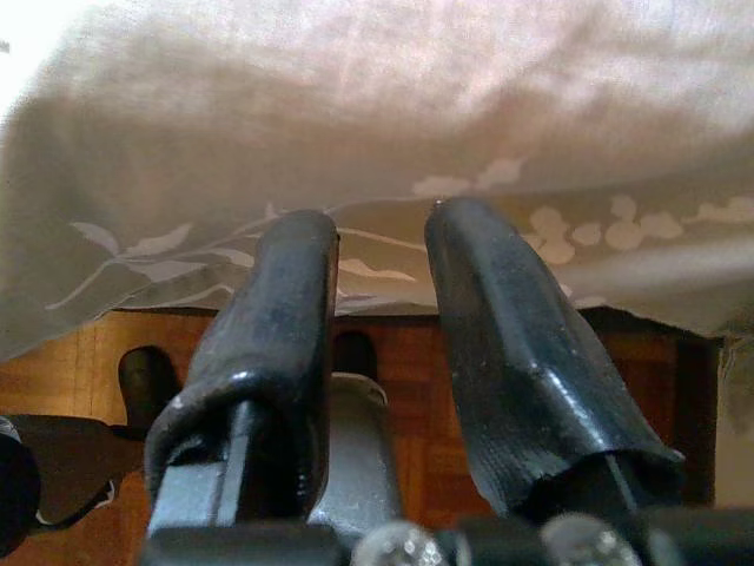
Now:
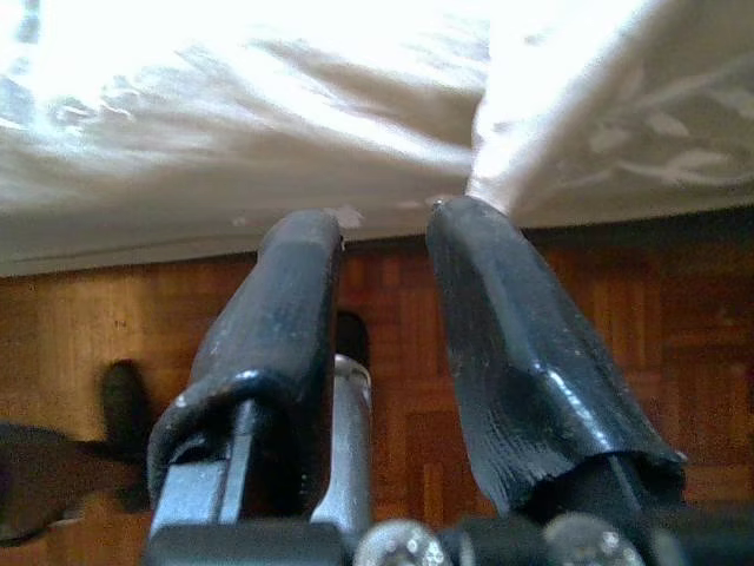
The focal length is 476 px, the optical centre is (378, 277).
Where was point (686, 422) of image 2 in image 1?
hidden
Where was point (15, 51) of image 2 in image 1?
out of view
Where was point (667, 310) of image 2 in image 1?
hidden
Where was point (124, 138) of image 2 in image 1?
out of view
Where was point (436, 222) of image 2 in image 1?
on the gripper
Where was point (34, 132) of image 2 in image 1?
out of view
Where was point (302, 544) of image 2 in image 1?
on the gripper
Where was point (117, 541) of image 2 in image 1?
out of view
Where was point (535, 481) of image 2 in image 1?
on the gripper
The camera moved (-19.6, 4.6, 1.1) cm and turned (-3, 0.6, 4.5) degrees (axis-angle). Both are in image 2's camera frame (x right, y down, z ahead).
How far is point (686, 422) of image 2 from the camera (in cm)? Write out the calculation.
Same point in image 1: hidden, so can't triangulate
Depth by eye ≈ 70.1 cm
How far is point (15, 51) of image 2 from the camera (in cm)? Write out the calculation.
Same point in image 1: out of view, so can't triangulate
Depth by eye ≈ 22.8 cm
